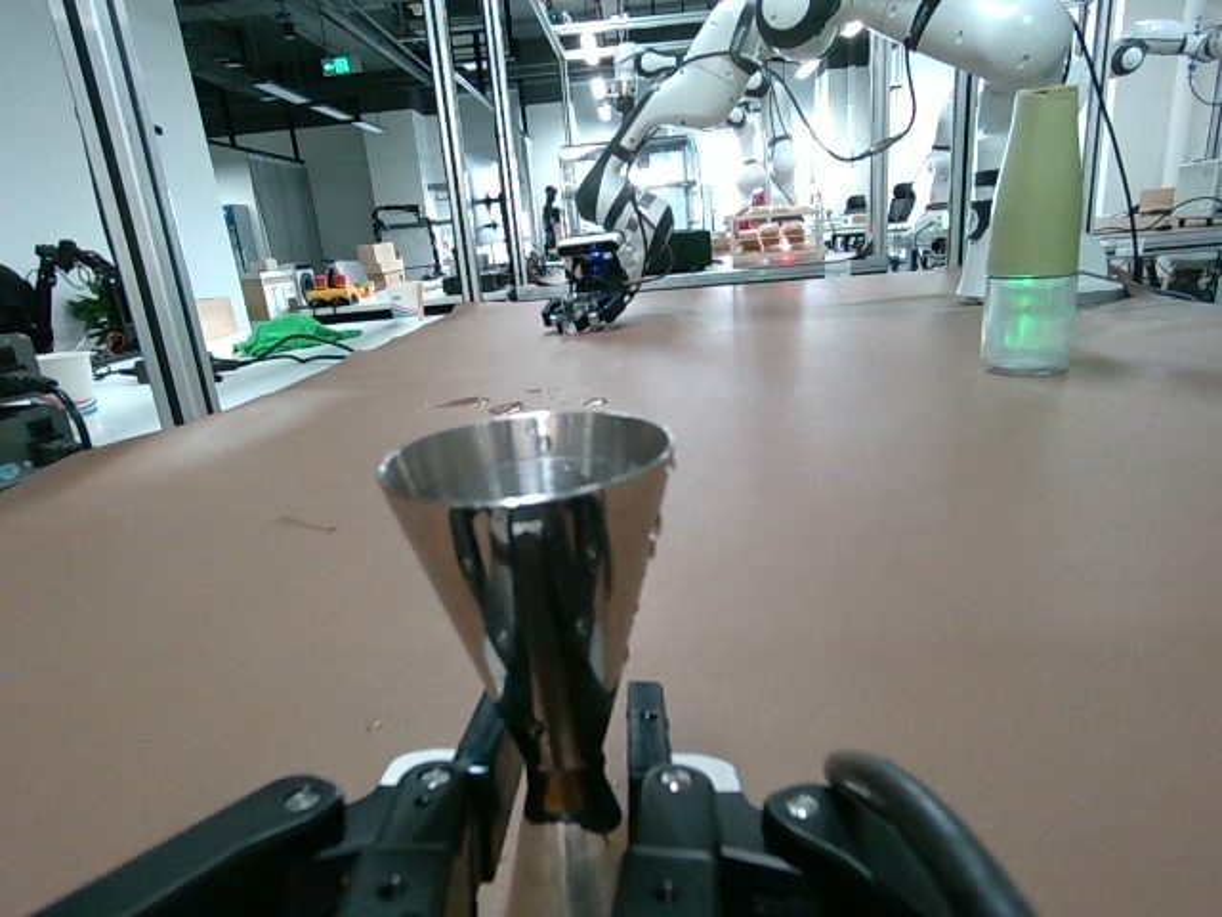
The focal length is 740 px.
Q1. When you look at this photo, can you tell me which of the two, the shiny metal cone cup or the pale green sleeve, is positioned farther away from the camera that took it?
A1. The pale green sleeve

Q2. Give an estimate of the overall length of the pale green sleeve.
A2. Roughly 14.6 centimeters

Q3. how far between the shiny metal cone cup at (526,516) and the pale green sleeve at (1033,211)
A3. Roughly 66.2 centimeters

